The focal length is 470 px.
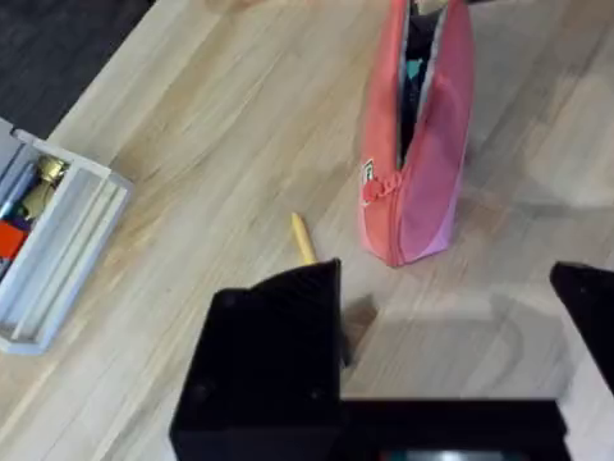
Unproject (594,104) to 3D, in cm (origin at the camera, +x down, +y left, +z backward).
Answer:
(-11.4, -26.0, -40.5)

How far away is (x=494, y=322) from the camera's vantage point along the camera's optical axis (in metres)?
0.375

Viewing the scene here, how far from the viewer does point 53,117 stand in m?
1.641

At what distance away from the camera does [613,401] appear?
34.0 cm

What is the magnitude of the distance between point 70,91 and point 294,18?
1.417 m

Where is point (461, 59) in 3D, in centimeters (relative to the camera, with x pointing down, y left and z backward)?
(-13.3, -12.0, -35.7)

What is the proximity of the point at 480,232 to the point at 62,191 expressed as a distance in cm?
38.8

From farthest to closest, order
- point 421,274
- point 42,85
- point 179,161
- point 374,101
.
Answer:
point 42,85
point 179,161
point 421,274
point 374,101

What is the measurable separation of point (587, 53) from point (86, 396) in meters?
0.562

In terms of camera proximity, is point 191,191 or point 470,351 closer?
point 470,351

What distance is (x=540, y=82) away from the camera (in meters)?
0.422

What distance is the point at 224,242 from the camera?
451mm

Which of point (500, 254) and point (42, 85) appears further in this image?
point (42, 85)

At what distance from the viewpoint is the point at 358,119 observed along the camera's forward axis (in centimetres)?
45.4

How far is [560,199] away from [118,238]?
41.8 centimetres

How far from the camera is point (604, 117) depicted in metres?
0.400

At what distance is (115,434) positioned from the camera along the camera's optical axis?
1.390ft

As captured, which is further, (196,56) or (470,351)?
(196,56)

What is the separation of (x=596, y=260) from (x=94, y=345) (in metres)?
0.454

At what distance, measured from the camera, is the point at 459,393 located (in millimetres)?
367

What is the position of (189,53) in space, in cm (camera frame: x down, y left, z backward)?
(-19.4, 12.7, -52.3)

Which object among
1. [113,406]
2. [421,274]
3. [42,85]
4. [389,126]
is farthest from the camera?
[42,85]

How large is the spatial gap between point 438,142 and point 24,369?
43.2 cm
